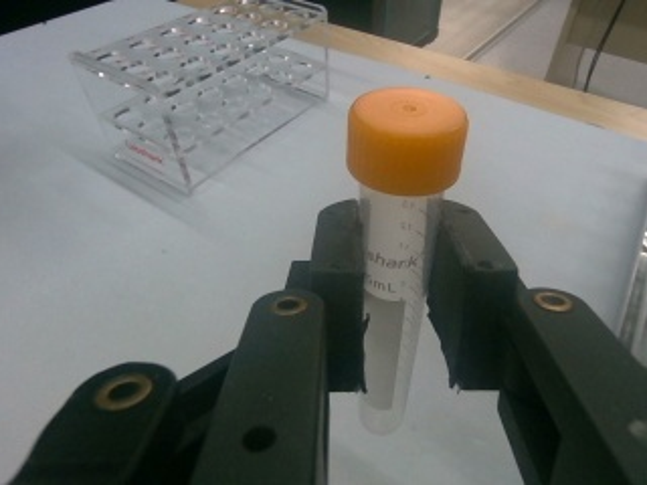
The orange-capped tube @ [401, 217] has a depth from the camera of 8.0 cm.
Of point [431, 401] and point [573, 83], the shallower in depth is point [431, 401].
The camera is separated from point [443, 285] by 8.6 cm.
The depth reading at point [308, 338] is 6.6 cm.
